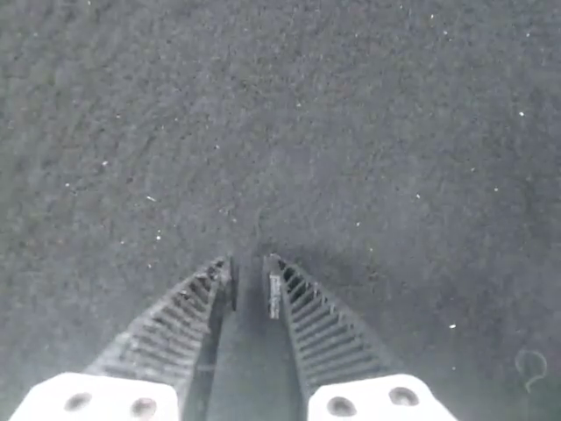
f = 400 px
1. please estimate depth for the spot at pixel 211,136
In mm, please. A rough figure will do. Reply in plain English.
It's roughly 140 mm from the lens.
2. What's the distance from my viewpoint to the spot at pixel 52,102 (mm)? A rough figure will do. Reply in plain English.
I'd estimate 137 mm.
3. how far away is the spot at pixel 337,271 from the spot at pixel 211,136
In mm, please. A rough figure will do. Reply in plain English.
Looks like 66 mm.
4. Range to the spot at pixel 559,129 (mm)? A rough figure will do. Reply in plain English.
Estimated at 147 mm.
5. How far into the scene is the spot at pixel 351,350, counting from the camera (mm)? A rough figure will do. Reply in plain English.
92 mm from the camera.
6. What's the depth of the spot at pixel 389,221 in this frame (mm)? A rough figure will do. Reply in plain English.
It's roughly 145 mm from the lens.
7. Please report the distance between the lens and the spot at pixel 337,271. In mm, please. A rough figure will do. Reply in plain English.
Depth: 144 mm.
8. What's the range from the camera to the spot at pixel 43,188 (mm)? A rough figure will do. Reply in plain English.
Close to 137 mm.
